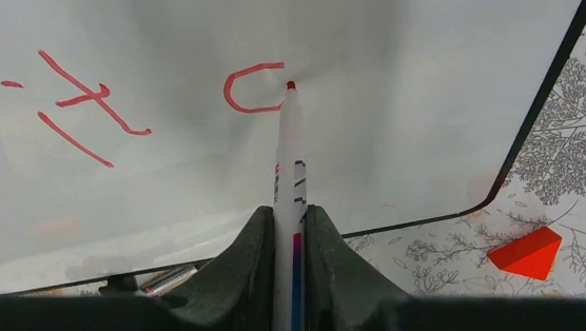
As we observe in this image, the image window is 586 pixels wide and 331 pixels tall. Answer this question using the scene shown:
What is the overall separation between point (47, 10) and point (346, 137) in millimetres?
129

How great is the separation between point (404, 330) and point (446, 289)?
0.351 meters

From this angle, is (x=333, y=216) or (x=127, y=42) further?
(x=333, y=216)

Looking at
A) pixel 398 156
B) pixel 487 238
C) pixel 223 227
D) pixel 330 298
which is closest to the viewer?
pixel 330 298

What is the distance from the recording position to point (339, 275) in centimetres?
8.8

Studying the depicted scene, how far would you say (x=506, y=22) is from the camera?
159 mm

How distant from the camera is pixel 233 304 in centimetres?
7.1

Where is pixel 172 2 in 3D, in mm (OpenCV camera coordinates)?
(-38, -51, 142)

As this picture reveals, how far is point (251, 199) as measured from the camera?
258 mm

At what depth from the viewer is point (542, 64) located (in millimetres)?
180

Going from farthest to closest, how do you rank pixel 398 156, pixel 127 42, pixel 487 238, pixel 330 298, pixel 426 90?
pixel 487 238, pixel 398 156, pixel 426 90, pixel 127 42, pixel 330 298

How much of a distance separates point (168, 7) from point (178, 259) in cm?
22.3

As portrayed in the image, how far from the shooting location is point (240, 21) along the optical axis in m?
0.150

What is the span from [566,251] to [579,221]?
0.024 m

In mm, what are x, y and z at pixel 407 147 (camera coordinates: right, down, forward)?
(56, -9, 223)

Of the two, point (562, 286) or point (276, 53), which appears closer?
point (276, 53)

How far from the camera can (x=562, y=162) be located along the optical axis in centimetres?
32.9

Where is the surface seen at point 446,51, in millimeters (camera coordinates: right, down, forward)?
(57, -43, 169)

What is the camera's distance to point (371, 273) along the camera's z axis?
91mm

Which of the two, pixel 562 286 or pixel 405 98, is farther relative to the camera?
pixel 562 286

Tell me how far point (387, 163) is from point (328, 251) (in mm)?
142

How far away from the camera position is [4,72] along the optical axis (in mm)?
161

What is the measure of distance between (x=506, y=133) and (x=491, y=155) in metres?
0.020
